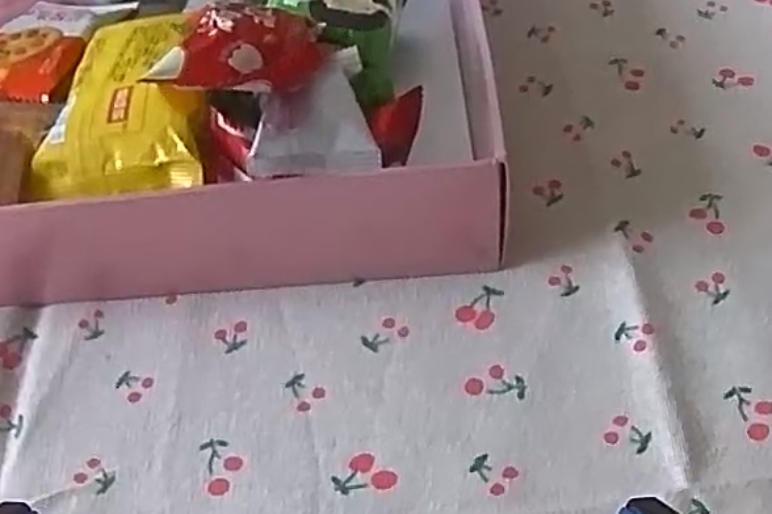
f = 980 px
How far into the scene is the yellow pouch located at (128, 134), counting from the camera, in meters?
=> It's roughly 0.298 meters from the lens.
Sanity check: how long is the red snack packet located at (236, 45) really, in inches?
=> 1.8 inches.
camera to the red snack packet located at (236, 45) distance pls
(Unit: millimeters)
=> 290 millimeters from the camera.
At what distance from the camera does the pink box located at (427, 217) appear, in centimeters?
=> Somewhere near 28.8 centimeters.
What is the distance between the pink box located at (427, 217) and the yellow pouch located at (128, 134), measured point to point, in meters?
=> The distance is about 0.096 meters.
